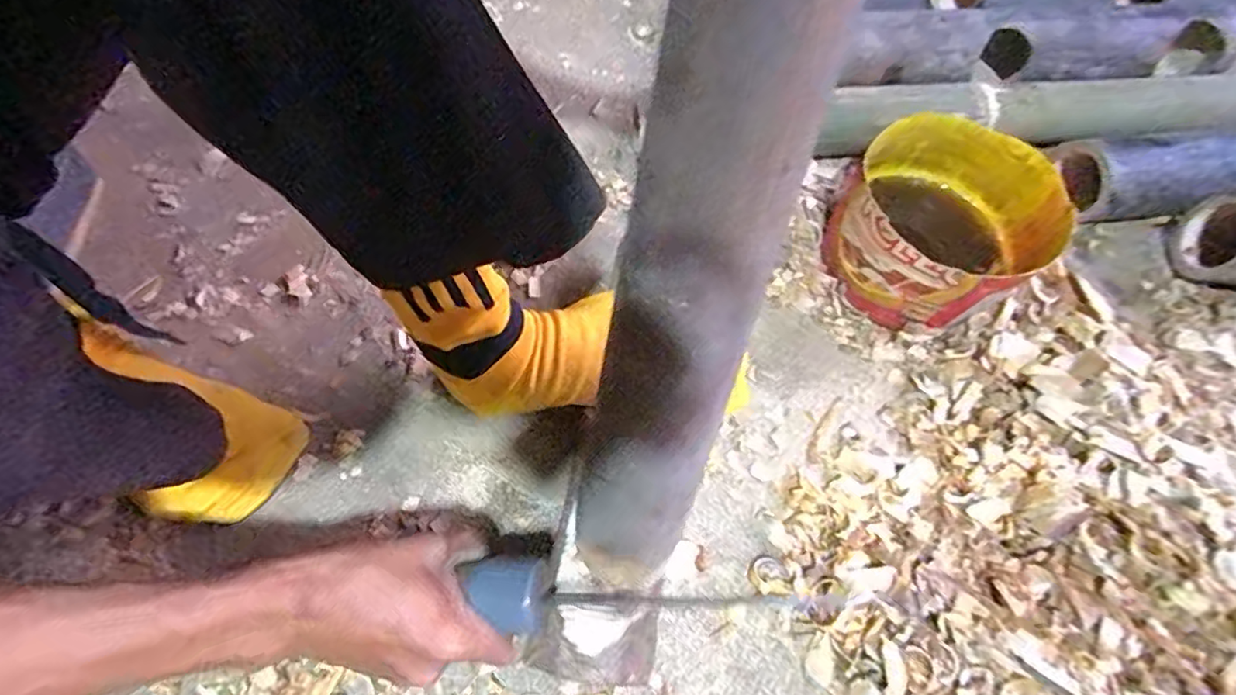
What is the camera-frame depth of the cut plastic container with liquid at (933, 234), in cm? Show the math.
Edges: (825, 221), (1077, 221)
Actual size across the line of sight ≈ 20.6 cm
Size in pixels = 1077 − 825 = 252 px
Focal length ≈ 610 px
Depth = focal length × actual size / size in pixels = 610 × 20.6 / 252 = 49.9 cm
